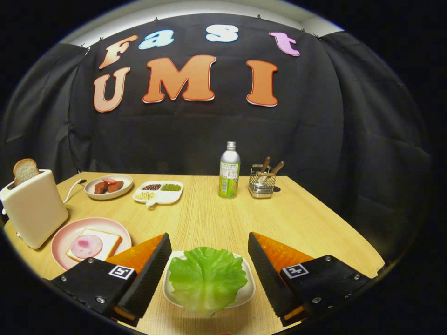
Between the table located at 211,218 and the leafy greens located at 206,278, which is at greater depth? The table
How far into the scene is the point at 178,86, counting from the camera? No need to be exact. 0.63m
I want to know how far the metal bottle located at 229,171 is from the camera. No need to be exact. 0.46m
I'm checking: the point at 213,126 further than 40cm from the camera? Yep
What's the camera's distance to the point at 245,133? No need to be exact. 0.73m
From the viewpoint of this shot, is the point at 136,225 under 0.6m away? Yep
